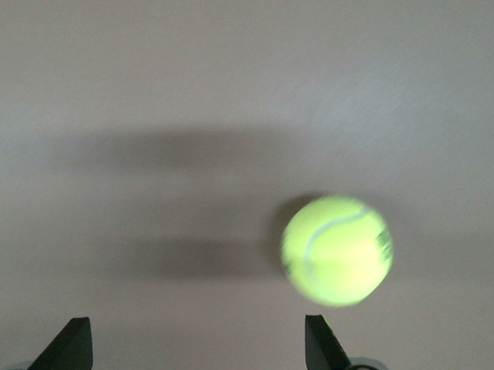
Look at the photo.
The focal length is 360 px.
What width must the gripper clear to close on the tennis ball? [cm] Digits only.
6.7
Estimate how far from the lens the tennis ball is. [cm] Digits only.
21.9
